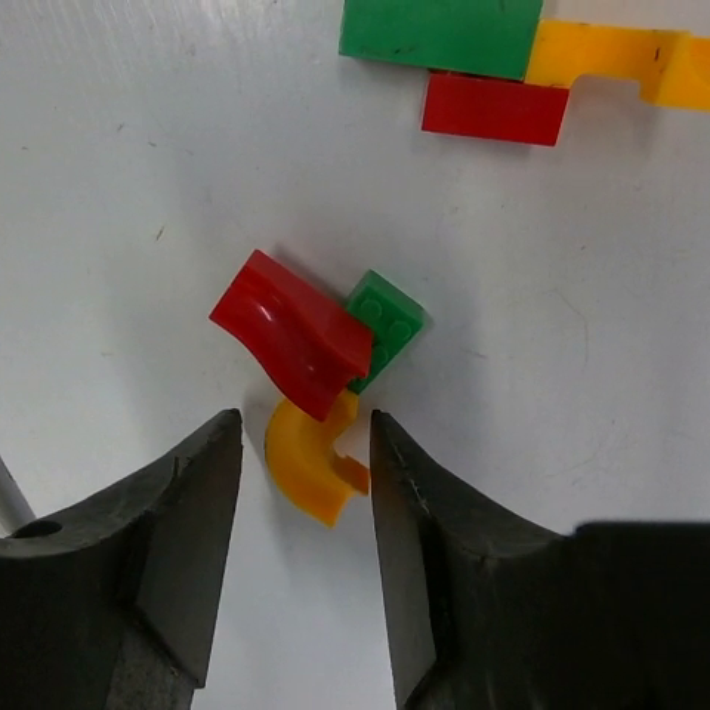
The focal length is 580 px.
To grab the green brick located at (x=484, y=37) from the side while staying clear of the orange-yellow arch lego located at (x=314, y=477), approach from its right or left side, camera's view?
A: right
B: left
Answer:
A: right
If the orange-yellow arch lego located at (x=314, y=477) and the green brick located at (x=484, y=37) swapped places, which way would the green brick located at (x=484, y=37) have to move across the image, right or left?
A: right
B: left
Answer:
B: left
